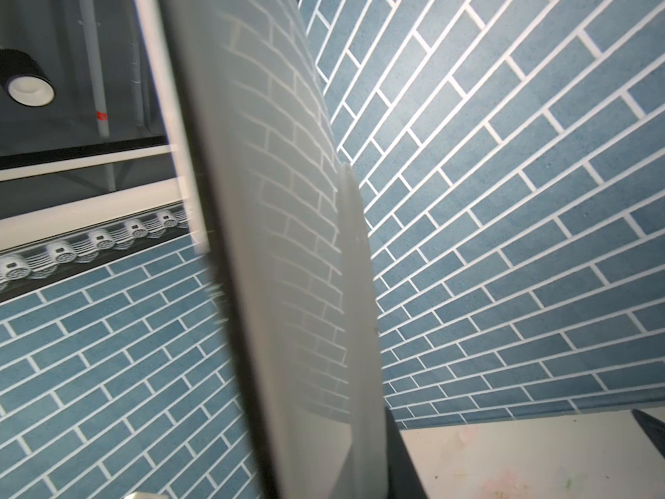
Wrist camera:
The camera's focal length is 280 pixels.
Has the point at (314, 302) got more than 73 mm of space between it and the camera? Reply YES or NO. NO
Determine whether the point at (512, 254) is positioned farther from the camera than the point at (585, 39). Reply YES or NO. YES
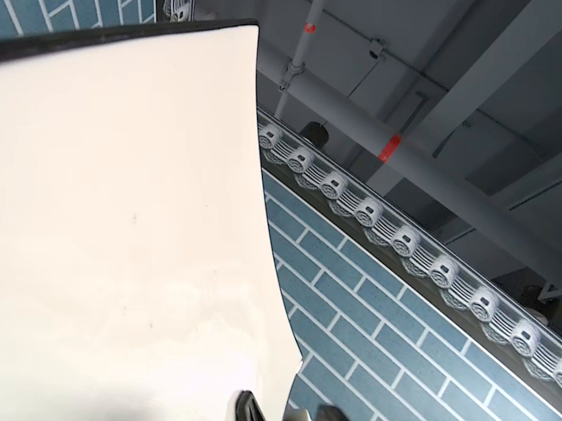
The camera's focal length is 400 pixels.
Has the point at (444, 119) got more than 5000 mm of space between it and the camera? Reply YES or NO. NO
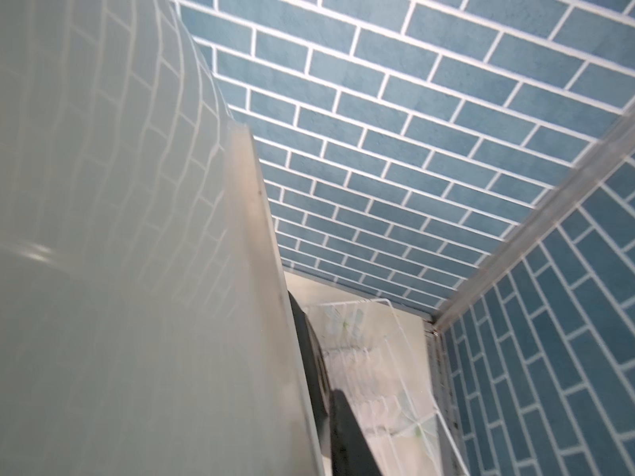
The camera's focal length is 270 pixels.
Has the point at (441, 143) got more than 800 mm of space between it and the camera? Reply YES or NO. NO
